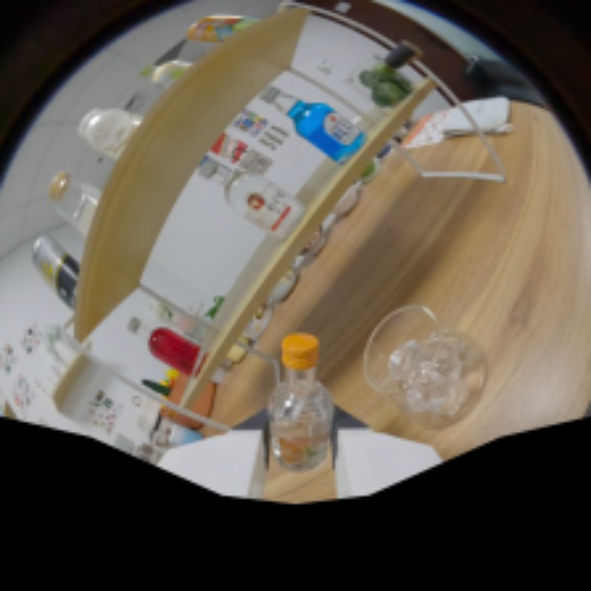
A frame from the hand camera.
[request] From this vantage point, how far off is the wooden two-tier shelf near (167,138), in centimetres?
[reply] The depth is 15.8 centimetres.
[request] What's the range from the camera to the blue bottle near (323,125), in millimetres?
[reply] The depth is 145 millimetres.
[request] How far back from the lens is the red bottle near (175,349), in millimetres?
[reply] Depth: 220 millimetres.
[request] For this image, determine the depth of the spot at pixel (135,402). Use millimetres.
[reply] 694 millimetres, roughly.
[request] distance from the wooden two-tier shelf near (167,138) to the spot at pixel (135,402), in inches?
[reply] Around 37.5 inches.
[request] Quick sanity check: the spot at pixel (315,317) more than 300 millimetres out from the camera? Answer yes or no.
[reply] Yes
